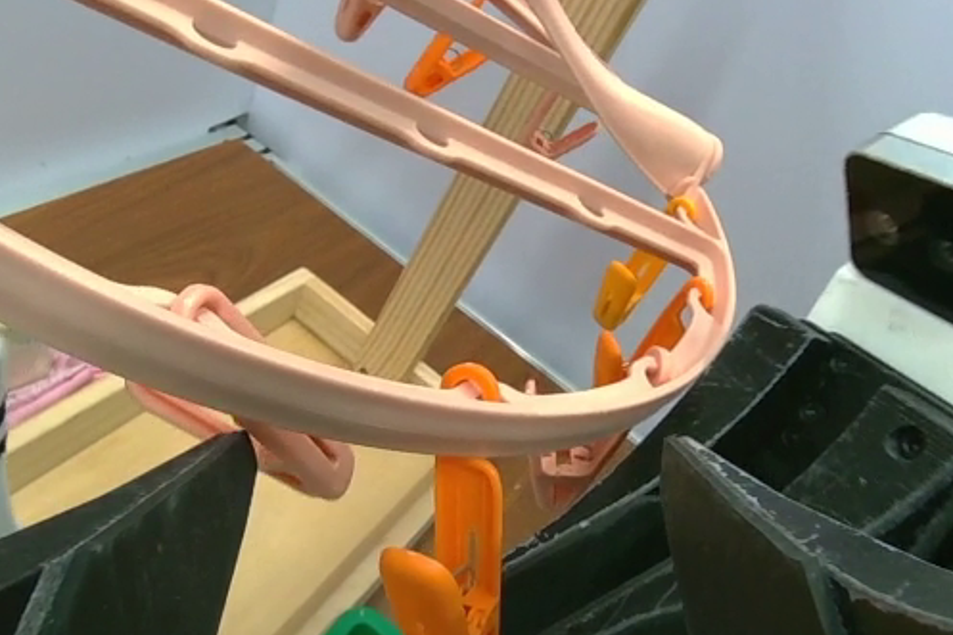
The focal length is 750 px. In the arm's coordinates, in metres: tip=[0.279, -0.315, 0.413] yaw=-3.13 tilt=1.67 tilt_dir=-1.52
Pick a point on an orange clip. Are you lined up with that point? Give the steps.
Orange clip: at (447, 595)
Going straight down, the gripper lands at: (454, 451)
Error right in the picture ≈ 0.004 m
Error up in the picture ≈ -0.025 m
Picture right, in the arm's axes = (cos(yaw), sin(yaw)) = (cos(-3.13), sin(-3.13)) = (-1.000, -0.012)
Picture up, in the arm's axes = (-sin(yaw), cos(yaw)) = (0.012, -1.000)
Move = error right · picture right + error up · picture up = 0.004 · (-1.000, -0.012) + (-0.025) · (0.012, -1.000) = (-0.004, 0.025) m
New position = tip + move = (0.279, -0.315) + (-0.004, 0.025) = (0.275, -0.290) m
Length of the move = √((-0.004)² + 0.025²) = 0.025 m
Lined up (within 0.02 m)? 0.025 ≥ 0.02, so no
